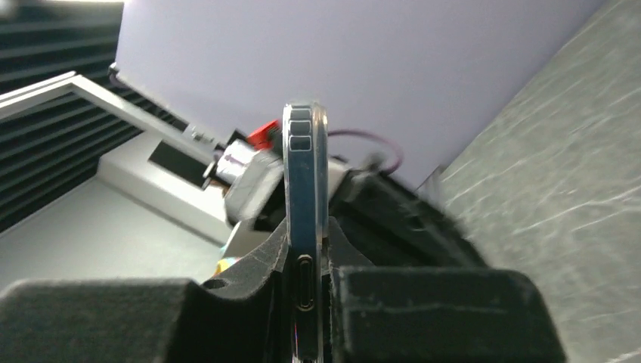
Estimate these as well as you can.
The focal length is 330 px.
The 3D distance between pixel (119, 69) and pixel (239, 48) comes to 377 mm.
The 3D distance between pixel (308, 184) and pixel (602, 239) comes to 381 mm.
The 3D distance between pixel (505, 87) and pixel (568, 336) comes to 498 mm.
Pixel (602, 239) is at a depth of 337 mm.
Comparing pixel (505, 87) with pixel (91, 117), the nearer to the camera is pixel (505, 87).
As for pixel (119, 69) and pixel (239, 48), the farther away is pixel (119, 69).
